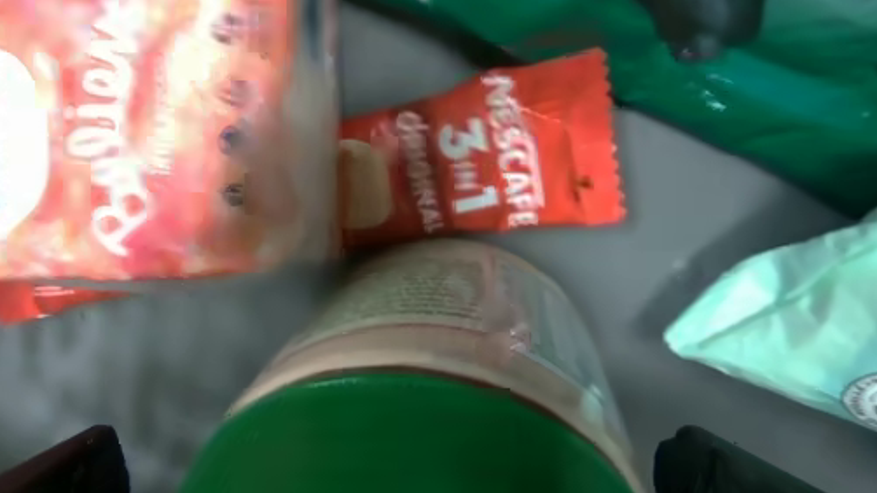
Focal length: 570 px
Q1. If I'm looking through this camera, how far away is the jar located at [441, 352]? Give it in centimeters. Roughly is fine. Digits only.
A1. 7

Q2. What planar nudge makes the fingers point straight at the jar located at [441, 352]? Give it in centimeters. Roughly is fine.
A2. right by 1, up by 3

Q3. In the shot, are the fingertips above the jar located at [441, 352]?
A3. no

